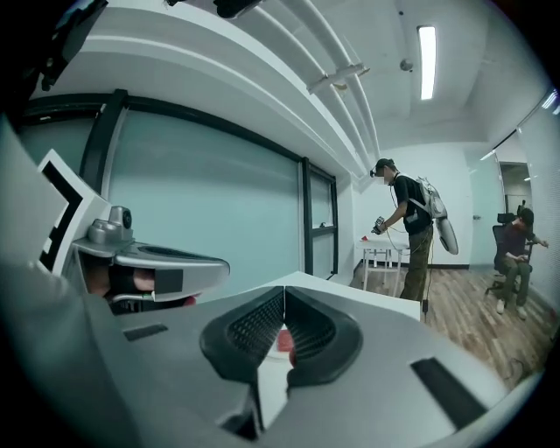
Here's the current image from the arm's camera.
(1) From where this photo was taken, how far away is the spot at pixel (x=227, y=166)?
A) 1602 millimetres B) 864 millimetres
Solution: B
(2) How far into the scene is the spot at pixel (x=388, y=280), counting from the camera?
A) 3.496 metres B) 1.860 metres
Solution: B
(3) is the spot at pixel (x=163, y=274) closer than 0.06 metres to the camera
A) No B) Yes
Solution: A
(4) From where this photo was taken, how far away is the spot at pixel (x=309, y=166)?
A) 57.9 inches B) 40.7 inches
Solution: A
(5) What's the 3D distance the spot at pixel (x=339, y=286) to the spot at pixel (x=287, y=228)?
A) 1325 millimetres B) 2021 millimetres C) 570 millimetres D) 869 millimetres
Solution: D
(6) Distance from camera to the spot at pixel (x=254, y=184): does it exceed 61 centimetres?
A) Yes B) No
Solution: A
